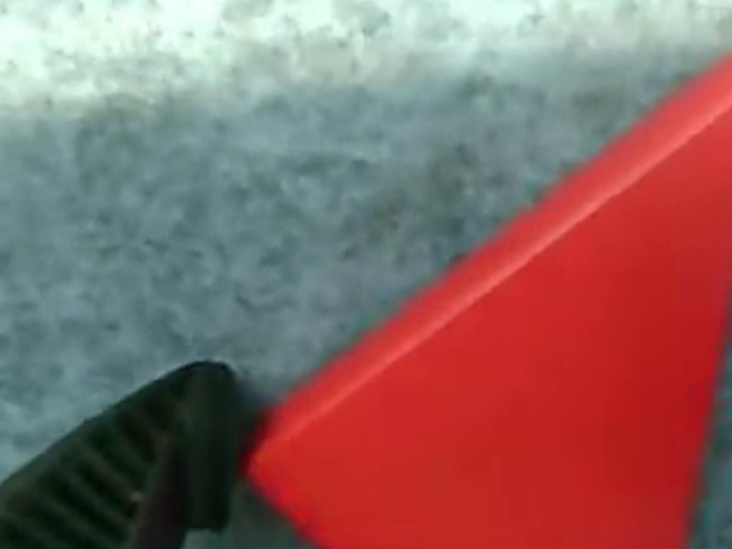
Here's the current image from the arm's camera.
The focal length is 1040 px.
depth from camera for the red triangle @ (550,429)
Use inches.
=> Around 4.4 inches.
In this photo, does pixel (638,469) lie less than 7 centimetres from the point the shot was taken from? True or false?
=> False.
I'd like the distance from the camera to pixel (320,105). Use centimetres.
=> Estimated at 10.8 centimetres.
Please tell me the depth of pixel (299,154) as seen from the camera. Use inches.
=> 4.3 inches or so.
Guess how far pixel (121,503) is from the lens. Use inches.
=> Looks like 3.9 inches.
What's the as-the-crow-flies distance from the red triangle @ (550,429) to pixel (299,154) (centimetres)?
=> My estimate is 3.9 centimetres.
